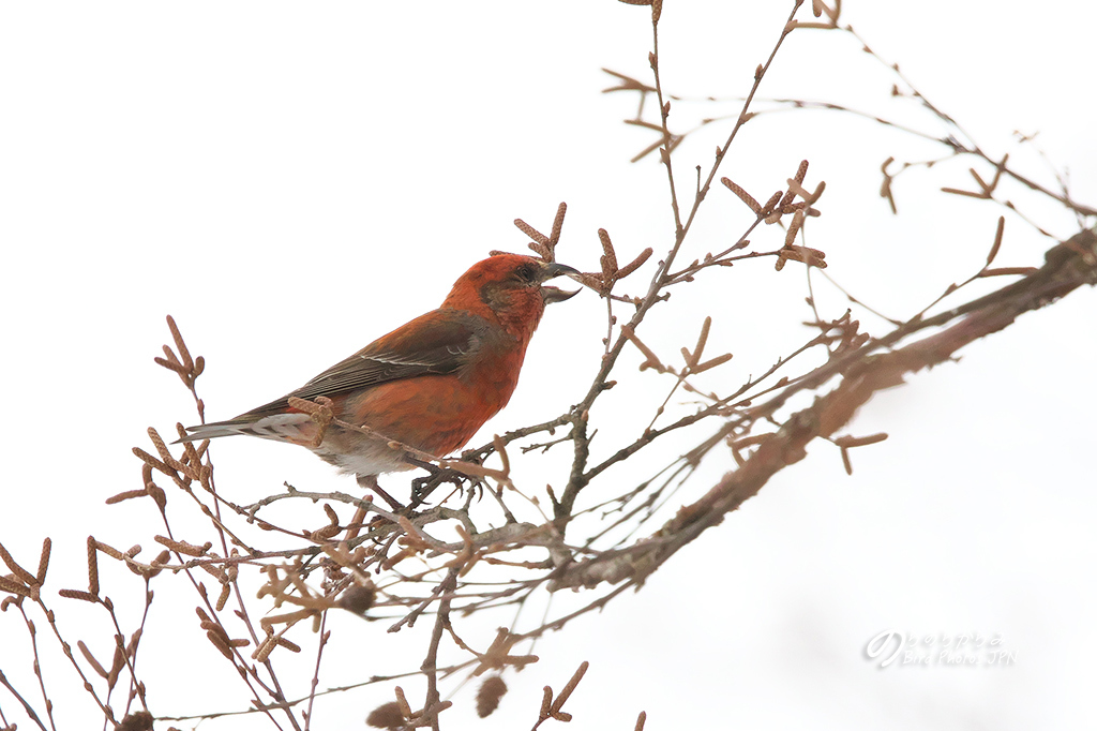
Planning a pinch grasp on the red crossbill bird at 418,375: how wide is it in inches?
1.9
What does the red crossbill bird at 418,375 measure lengthwise in inches?
6.1
